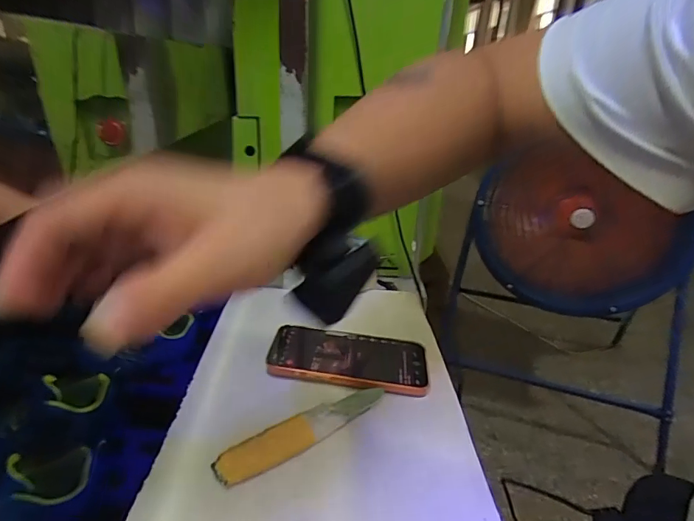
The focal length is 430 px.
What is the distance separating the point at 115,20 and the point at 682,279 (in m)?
1.344

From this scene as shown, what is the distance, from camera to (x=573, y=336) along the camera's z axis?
1767 mm

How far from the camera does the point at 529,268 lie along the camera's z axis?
1.327 metres

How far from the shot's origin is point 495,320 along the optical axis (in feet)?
5.769

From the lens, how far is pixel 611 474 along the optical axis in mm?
1201

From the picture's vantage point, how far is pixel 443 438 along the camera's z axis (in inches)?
14.84

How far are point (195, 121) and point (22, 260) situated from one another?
0.449m

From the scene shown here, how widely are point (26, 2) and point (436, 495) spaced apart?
774 mm

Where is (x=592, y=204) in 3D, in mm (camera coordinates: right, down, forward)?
(664, -152, 1250)

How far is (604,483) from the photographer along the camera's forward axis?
1186 mm

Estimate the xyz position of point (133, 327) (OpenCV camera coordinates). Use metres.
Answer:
(-0.086, 0.027, 0.166)

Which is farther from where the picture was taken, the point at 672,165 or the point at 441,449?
the point at 441,449

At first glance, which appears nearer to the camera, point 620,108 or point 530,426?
point 620,108

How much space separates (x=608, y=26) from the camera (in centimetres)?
28.3

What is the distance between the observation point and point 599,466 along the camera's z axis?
1226mm

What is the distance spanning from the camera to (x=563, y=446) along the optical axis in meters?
1.301

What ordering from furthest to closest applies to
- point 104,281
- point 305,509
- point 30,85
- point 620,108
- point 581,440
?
point 581,440 → point 30,85 → point 305,509 → point 620,108 → point 104,281

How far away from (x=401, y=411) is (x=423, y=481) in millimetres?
69

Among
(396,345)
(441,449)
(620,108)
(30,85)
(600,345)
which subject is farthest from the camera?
(600,345)

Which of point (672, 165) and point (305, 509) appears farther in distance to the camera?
point (305, 509)

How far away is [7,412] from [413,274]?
1.774 ft

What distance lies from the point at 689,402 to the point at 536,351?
456 mm

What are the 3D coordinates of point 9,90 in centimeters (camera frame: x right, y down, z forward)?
(-46.6, -23.5, 55.2)
